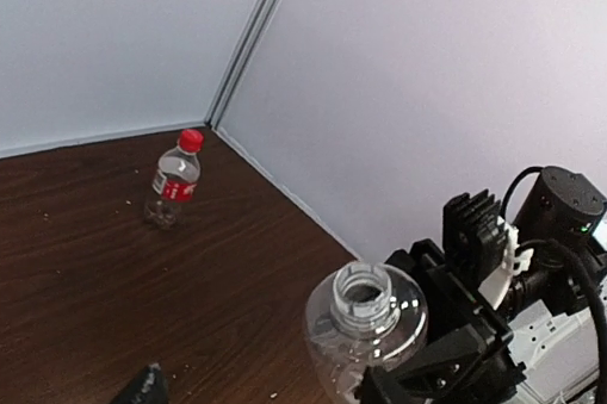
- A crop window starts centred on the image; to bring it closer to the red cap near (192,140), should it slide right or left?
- Left.
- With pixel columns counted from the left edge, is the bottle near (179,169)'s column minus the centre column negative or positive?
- Negative.
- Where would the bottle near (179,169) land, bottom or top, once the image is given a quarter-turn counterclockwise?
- Bottom.
